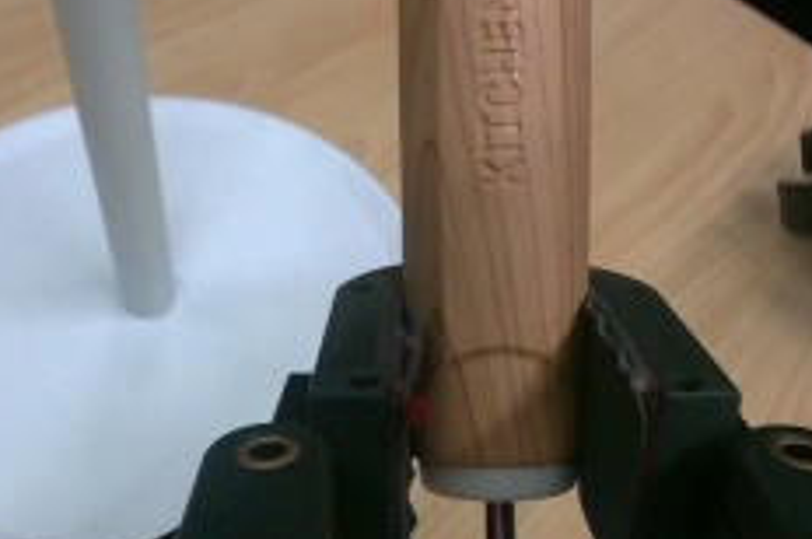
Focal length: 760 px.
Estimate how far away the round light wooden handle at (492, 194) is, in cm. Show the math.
Real size: about 2.3 cm
Edges: (404, 194), (586, 194)
Size in pixels = 586 - 404 = 182 px
Distance = focal length * real size / size in pixels = 760 * 2.3 / 182 = 9.6 cm
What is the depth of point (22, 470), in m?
0.24
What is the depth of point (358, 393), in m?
0.08
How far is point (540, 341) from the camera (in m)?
0.10
